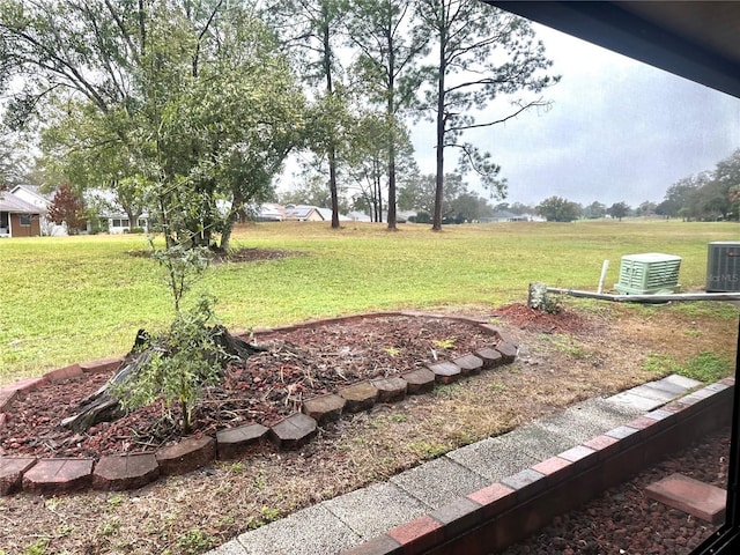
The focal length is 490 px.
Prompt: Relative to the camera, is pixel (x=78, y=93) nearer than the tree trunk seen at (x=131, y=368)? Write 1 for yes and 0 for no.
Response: 1

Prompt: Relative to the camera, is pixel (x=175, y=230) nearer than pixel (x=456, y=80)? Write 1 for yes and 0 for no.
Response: 1

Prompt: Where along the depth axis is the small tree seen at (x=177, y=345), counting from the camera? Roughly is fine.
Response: About 9 feet

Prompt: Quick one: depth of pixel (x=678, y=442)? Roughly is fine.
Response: About 11 feet

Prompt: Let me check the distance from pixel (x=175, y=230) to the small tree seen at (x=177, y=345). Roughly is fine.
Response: About 2 feet

